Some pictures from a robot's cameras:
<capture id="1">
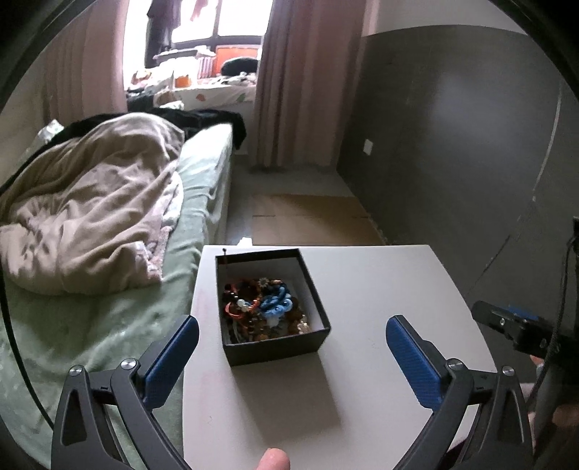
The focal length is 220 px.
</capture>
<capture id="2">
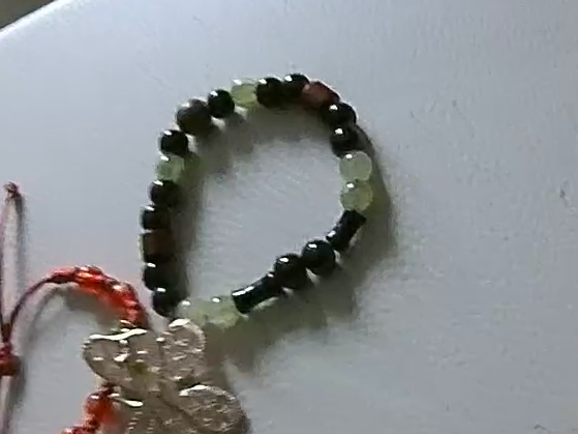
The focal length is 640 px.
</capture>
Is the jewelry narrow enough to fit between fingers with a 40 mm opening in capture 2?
No
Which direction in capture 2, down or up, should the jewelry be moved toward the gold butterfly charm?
Down
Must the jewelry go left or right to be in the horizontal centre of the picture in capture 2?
Right
